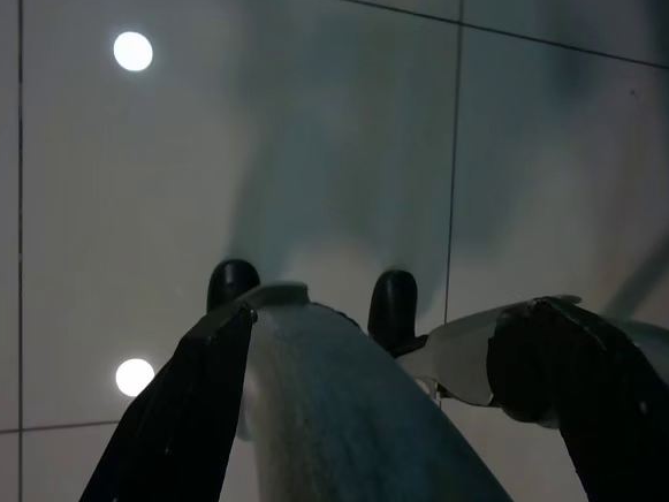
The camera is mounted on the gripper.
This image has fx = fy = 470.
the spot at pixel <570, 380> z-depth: 93 mm
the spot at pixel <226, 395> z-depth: 93 mm
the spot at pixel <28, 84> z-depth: 545 mm
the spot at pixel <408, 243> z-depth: 677 mm
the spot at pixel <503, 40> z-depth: 719 mm
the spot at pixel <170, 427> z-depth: 73 mm
